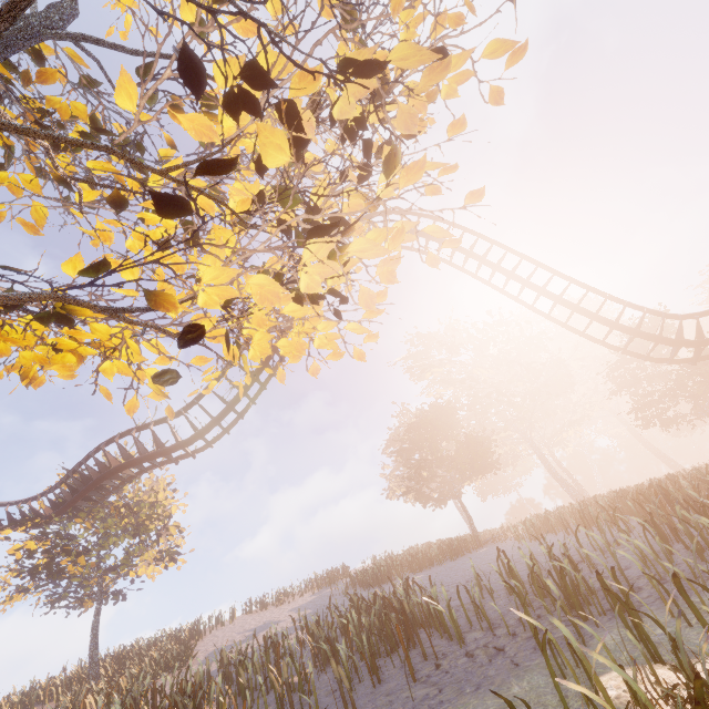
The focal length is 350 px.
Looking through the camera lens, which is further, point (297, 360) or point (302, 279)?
point (297, 360)

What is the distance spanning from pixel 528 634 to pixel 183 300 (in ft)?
27.2

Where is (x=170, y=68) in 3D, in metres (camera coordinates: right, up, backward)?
(-2.07, 3.22, -3.98)

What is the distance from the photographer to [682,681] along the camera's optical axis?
12.6 ft

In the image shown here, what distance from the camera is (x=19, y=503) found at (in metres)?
20.0

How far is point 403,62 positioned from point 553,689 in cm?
795

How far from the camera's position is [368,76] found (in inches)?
150

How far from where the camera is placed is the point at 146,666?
17859mm

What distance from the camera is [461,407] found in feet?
122

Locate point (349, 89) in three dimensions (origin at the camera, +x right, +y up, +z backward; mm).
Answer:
(-56, 2956, -3949)

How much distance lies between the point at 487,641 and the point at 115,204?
34.0 ft

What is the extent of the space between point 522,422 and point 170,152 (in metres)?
38.7

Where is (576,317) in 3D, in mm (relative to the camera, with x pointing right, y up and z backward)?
(33071, 5526, -52781)

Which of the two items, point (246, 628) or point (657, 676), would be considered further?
point (246, 628)

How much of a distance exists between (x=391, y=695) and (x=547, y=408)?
42497mm

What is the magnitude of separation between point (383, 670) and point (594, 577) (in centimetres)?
522

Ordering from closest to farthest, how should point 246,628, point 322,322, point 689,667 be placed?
1. point 689,667
2. point 322,322
3. point 246,628

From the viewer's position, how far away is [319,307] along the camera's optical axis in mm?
5758

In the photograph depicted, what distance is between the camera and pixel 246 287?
5.05 m

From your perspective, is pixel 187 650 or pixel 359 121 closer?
pixel 359 121

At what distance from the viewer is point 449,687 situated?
5.86 m

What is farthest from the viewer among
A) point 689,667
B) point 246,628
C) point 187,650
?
point 246,628

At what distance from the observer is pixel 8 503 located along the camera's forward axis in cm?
2009
